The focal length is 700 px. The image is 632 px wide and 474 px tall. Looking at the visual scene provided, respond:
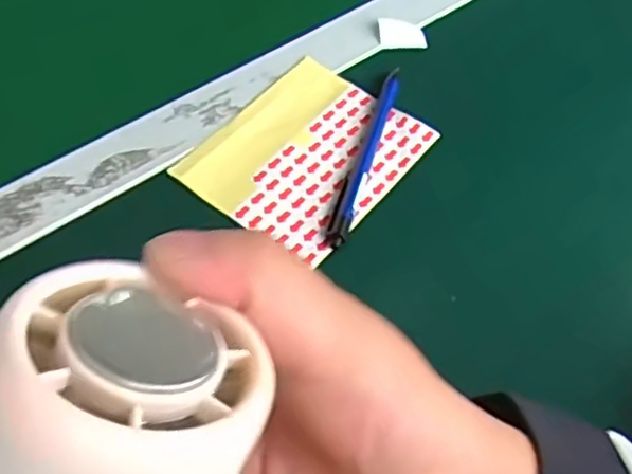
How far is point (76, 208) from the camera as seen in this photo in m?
0.373

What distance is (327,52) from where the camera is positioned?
44.2cm

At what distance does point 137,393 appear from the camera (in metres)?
0.131

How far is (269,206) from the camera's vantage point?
0.375 m

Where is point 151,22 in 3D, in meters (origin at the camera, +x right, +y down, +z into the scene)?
(-0.192, -0.252, 0.831)

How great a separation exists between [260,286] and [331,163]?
237 millimetres

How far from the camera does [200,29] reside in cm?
83.7

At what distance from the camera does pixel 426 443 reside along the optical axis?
0.185 m

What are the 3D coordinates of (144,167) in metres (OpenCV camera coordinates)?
(-0.093, -0.038, 0.386)

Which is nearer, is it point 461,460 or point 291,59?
point 461,460

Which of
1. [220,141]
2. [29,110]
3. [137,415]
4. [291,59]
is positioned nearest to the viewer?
[137,415]

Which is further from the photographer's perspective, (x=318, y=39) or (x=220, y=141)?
(x=318, y=39)

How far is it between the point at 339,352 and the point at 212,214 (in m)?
0.214

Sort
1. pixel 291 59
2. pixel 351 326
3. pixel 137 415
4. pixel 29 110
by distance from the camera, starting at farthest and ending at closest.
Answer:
pixel 29 110 > pixel 291 59 > pixel 351 326 > pixel 137 415

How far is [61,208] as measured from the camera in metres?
0.371

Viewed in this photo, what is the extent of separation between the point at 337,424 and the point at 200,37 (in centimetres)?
73.7

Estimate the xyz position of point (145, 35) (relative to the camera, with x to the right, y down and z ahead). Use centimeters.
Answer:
(-20.0, -23.7, 83.4)

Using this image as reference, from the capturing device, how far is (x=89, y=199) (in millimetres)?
376

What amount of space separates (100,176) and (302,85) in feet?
0.428

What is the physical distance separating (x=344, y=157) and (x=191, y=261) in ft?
0.803

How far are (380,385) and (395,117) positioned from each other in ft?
0.855

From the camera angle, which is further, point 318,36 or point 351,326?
point 318,36

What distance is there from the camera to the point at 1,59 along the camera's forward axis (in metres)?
0.786
